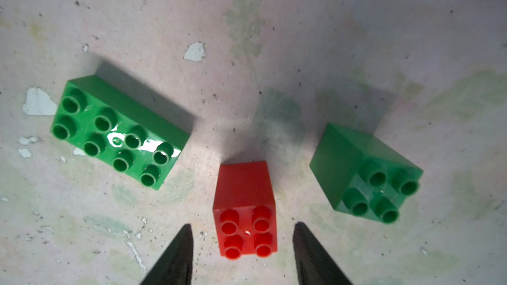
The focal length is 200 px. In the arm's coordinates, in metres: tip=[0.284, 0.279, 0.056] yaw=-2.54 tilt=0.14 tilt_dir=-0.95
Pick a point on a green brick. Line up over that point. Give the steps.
Green brick: at (102, 121)
Going straight down, the gripper lands at: (240, 224)
Error right in the picture ~ -0.073 m
Error up in the picture ~ 0.044 m
Picture right, in the arm's axes = (cos(yaw), sin(yaw)) = (cos(-2.54), sin(-2.54)) = (-0.824, -0.566)
Picture up, in the arm's axes = (-sin(yaw), cos(yaw)) = (0.566, -0.824)
Move = error right * picture right + error up * picture up = -0.073 * (-0.824, -0.566) + 0.044 * (0.566, -0.824) = (0.085, 0.005) m
Target = tip + move = (0.284, 0.279) + (0.085, 0.005) = (0.369, 0.284) m
Length of the move = sqrt(0.085**2 + 0.005**2) = 0.085 m
Lined up to begin with (within 0.02 m)? 0.085 >= 0.02, so no
